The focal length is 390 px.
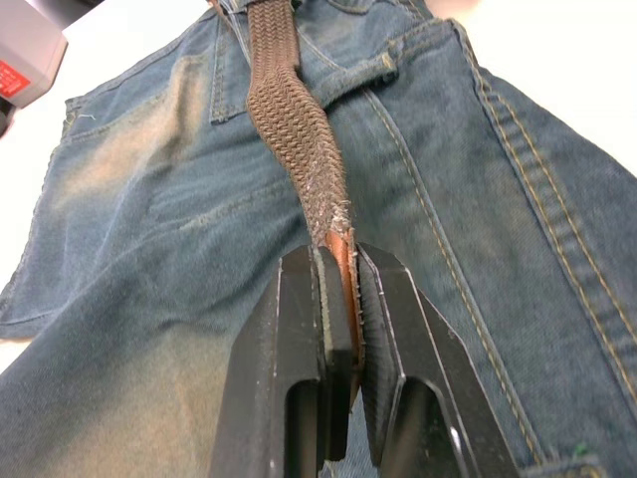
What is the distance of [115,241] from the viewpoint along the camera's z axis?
0.228 metres

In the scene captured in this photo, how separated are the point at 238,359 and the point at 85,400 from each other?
6.49 inches

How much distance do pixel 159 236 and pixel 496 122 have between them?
0.585 ft

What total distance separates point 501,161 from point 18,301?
12.62 inches

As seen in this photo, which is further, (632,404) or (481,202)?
(481,202)

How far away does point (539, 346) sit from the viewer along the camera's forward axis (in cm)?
13.9

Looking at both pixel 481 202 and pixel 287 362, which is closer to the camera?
pixel 287 362

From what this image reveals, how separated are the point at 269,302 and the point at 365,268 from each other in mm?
21

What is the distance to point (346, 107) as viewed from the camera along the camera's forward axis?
0.218 m

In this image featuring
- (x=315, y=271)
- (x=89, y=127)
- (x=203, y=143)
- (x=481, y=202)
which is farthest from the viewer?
(x=89, y=127)

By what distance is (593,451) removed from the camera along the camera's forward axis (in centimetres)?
12.0

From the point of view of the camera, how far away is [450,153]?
184mm

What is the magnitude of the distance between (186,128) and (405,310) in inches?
9.67

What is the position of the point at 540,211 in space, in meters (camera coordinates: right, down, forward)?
(0.091, -0.011, 0.159)

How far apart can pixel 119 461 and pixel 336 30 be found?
268 mm

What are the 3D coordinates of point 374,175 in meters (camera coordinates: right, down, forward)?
(0.027, -0.030, 0.191)

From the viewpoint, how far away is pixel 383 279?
72 millimetres

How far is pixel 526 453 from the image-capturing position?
12.6 cm

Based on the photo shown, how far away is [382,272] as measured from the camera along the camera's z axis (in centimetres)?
7.4

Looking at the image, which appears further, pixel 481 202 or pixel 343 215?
pixel 481 202

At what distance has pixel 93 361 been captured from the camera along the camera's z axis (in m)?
0.188

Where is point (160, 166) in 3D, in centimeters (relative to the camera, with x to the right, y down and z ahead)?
(-10.3, -4.6, 25.6)

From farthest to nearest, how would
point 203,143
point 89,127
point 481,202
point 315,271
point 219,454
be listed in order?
point 89,127 > point 203,143 > point 481,202 > point 315,271 > point 219,454
